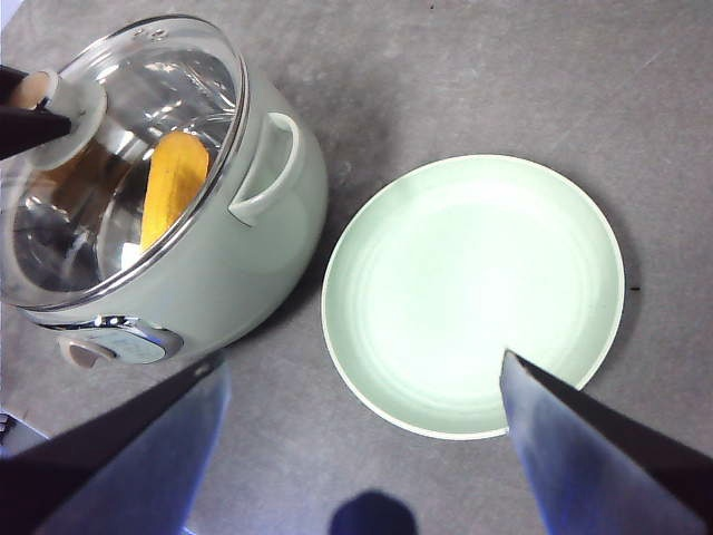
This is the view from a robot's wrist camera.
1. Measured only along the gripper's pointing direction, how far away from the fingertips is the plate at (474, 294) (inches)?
The plate at (474, 294) is 8.1 in ahead.
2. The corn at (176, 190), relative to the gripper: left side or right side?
Left for the corn at (176, 190).
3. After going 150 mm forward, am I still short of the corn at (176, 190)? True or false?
true
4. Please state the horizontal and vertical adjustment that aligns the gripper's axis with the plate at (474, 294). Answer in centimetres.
The gripper should go 7.7 cm right and 7.4 cm down.
